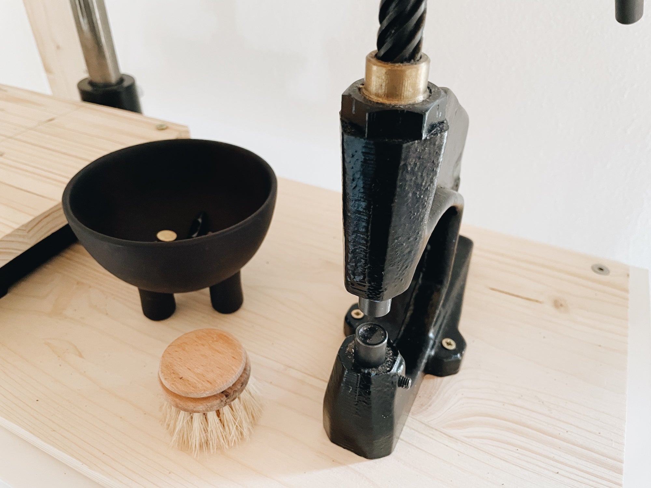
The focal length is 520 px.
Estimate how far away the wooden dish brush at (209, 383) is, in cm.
35.7
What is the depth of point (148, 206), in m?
0.455
